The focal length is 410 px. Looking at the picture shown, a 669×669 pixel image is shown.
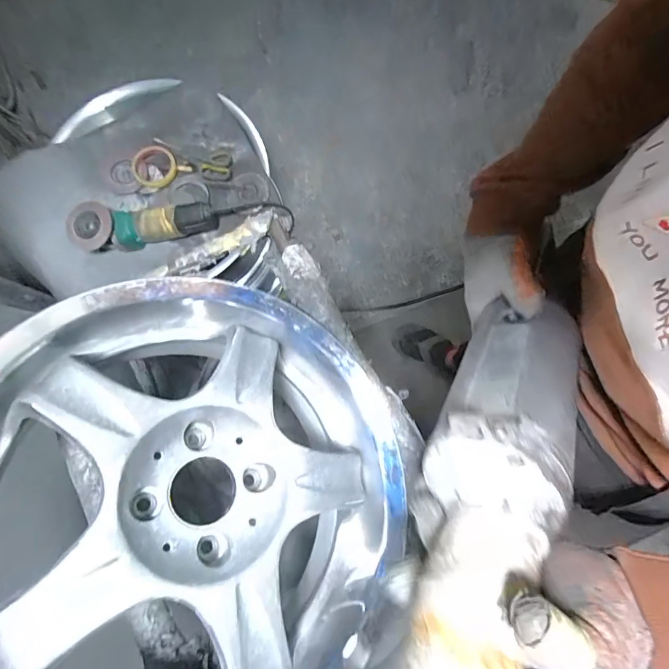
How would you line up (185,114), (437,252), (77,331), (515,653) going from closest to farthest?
(515,653) → (77,331) → (185,114) → (437,252)

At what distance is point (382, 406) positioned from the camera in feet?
1.50

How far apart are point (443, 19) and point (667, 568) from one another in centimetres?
186.0

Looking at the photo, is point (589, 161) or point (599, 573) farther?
point (589, 161)

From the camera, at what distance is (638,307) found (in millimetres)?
282

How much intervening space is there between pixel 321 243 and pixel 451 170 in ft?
1.64

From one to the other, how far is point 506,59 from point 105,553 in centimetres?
173.0

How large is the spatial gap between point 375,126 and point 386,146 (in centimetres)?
12.2

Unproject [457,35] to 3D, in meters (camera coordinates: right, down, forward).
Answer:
(0.471, -1.141, 1.562)

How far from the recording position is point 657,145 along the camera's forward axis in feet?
0.93

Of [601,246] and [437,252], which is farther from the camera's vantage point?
[437,252]

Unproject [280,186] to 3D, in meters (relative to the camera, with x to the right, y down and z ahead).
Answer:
(-0.168, -0.458, 1.266)

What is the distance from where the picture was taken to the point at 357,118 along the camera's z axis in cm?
143.9

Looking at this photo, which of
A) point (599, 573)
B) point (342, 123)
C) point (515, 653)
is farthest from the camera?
point (342, 123)

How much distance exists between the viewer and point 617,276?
0.976ft

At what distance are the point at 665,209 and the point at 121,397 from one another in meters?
0.41

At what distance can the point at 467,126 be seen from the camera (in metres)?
1.34

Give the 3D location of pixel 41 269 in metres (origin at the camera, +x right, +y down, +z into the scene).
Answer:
(-0.603, -0.134, 0.842)

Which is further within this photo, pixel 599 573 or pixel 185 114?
pixel 185 114

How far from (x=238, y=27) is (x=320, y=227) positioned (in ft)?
2.19

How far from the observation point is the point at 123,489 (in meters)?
0.32

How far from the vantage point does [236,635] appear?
12.63 inches

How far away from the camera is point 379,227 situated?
4.131 feet
